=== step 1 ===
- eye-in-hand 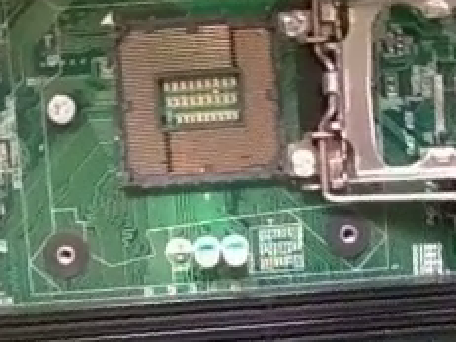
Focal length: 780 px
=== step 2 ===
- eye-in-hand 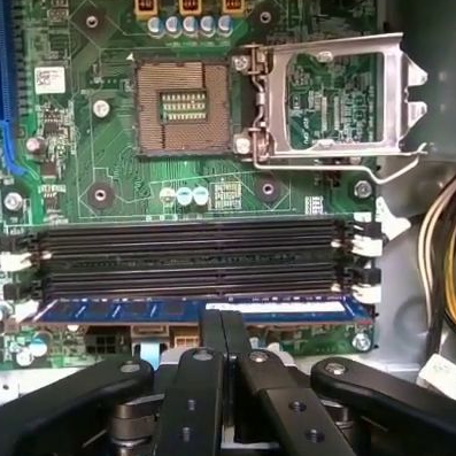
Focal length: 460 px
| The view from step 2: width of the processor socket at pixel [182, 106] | 4 cm |
